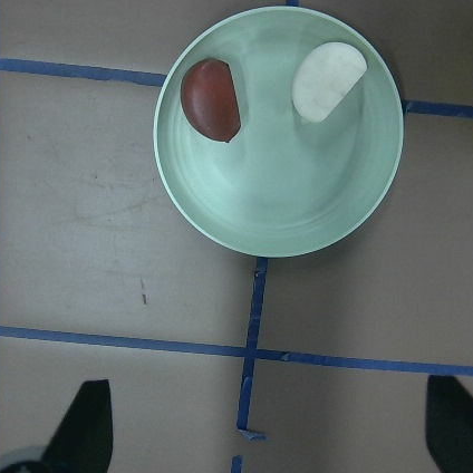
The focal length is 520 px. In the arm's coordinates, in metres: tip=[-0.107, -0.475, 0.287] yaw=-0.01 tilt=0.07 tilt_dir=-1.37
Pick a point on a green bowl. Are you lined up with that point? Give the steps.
Green bowl: pixel (282, 191)
Where the gripper would land: (236, 212)
Error right in the image ~ 0.040 m
Error up in the image ~ 0.017 m
Image right, in the arm's axes = (cos(yaw), sin(yaw)) = (cos(-0.01), sin(-0.01)) = (1.000, -0.010)
Image up, in the arm's axes = (-sin(yaw), cos(yaw)) = (0.010, 1.000)
Move = error right * image right + error up * image up = 0.040 * (1.000, -0.010) + 0.017 * (0.010, 1.000) = (0.040, 0.017) m
Goal = tip + move = (-0.107, -0.475) + (0.040, 0.017) = (-0.067, -0.458) m
Distance to move = sqrt(0.040**2 + 0.017**2) = 0.043 m
Lined up (within 0.02 m)? 0.043 >= 0.02, so no
